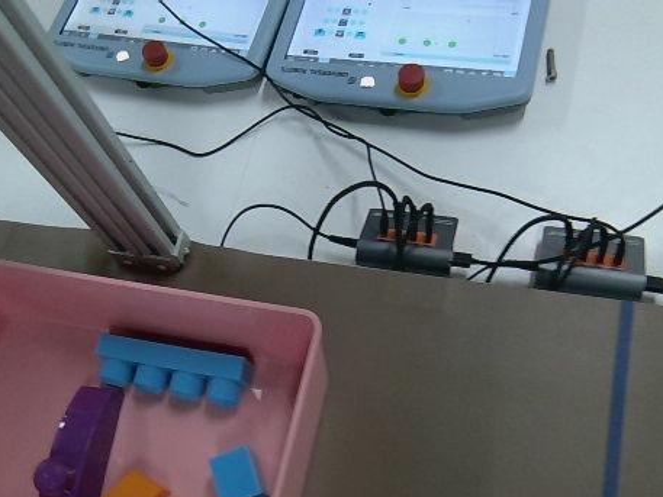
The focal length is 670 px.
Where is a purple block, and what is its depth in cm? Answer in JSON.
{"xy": [73, 474], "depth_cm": 49.9}
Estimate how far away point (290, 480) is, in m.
0.445
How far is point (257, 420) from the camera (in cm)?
53.8
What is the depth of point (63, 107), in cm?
40.8
